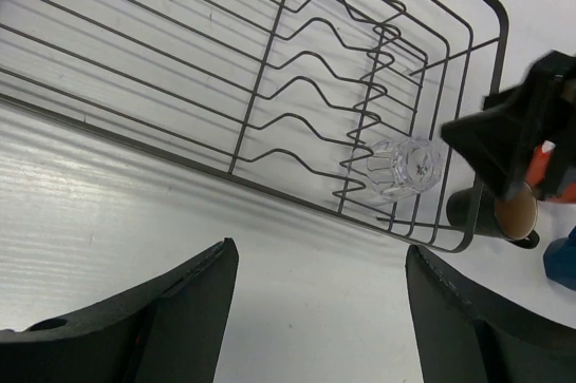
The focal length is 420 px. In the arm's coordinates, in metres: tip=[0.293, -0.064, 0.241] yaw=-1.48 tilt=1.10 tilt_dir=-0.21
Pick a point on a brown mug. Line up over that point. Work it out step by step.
Brown mug: pixel (498, 217)
Spot straight below the gripper: (195, 255)
Offset right in the image ≈ 0.292 m
Offset up in the image ≈ 0.043 m
Image right, in the arm's axes = (cos(yaw), sin(yaw)) = (cos(-1.48), sin(-1.48)) = (0.091, -0.996)
Image up, in the arm's axes = (-sin(yaw), cos(yaw)) = (0.996, 0.091)
Move = offset right × image right + offset up × image up = 0.292 × (0.091, -0.996) + 0.043 × (0.996, 0.091) = (0.069, -0.287) m
Target = tip + move = (0.293, -0.064) + (0.069, -0.287) = (0.362, -0.351) m
Distance to move = √(0.069² + (-0.287)²) = 0.295 m
Lined up before the move (within 0.02 m)? 0.295 ≥ 0.02, so no
